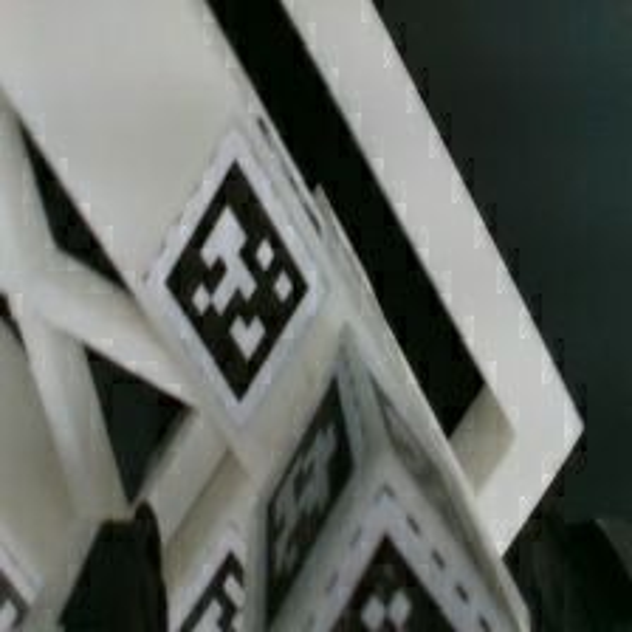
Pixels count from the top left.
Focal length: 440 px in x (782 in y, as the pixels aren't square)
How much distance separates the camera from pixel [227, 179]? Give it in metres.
Around 0.085 metres.
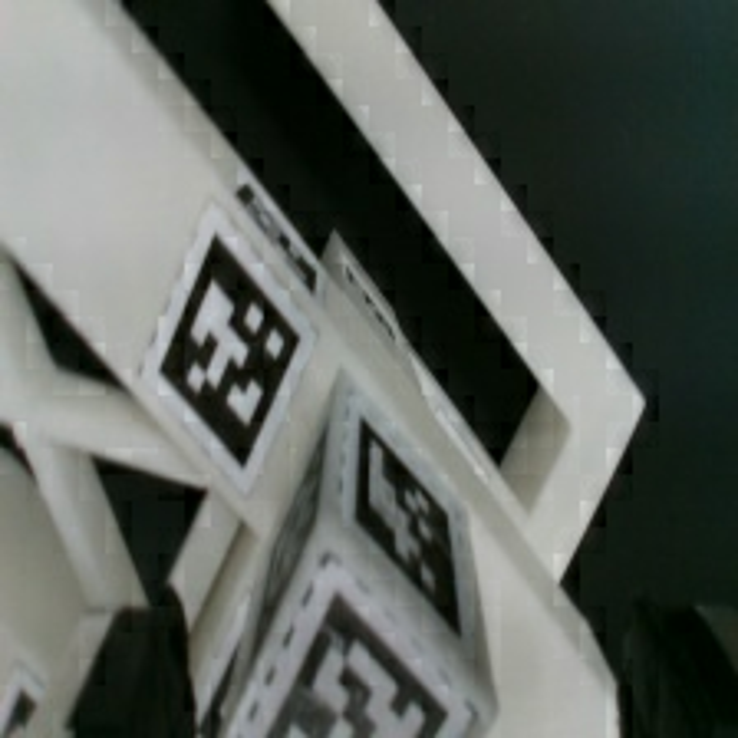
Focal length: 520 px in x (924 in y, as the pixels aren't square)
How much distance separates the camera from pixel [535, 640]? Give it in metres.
Around 0.124 metres.
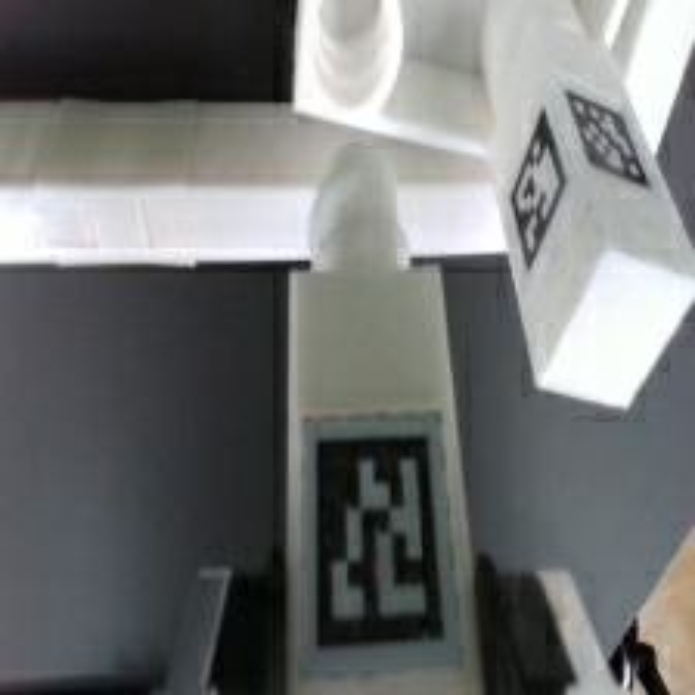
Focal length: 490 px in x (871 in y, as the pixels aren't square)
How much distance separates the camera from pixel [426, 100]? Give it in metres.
Around 0.193 metres.
